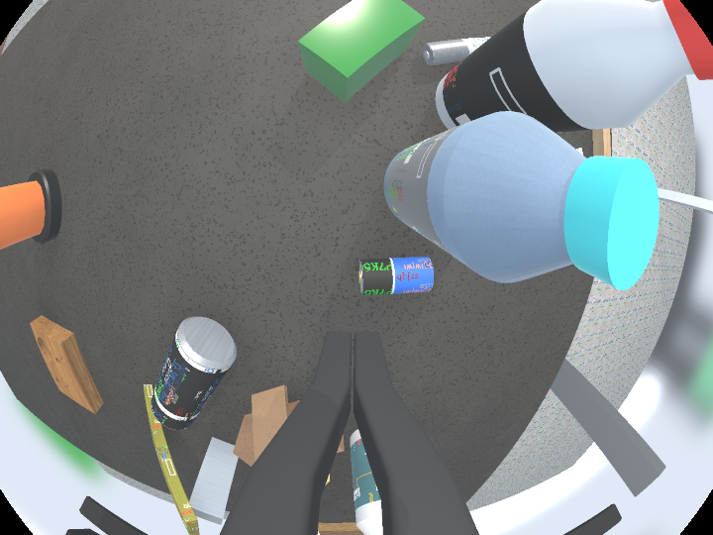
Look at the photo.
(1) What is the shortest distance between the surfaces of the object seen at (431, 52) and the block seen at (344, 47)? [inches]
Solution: 0.4
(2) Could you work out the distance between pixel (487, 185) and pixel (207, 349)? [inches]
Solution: 7.9
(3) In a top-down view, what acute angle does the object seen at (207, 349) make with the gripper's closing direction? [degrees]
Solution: 51
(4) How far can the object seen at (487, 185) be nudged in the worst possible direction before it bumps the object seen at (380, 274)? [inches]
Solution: 0.7
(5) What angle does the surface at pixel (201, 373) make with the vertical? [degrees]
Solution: 70
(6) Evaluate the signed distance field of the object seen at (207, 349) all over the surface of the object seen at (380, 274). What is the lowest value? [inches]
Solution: 4.5
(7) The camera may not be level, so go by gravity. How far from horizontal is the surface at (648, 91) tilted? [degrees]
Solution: 62
